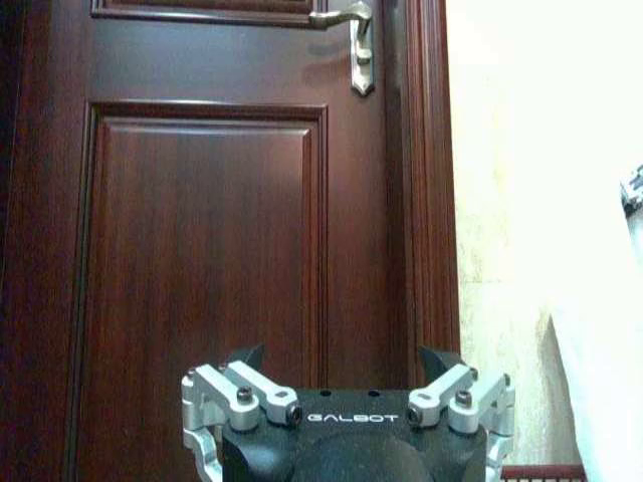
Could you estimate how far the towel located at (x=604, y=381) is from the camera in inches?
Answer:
19.4 inches.
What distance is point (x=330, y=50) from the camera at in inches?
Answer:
24.4 inches.
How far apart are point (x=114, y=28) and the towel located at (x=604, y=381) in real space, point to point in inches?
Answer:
36.5 inches.
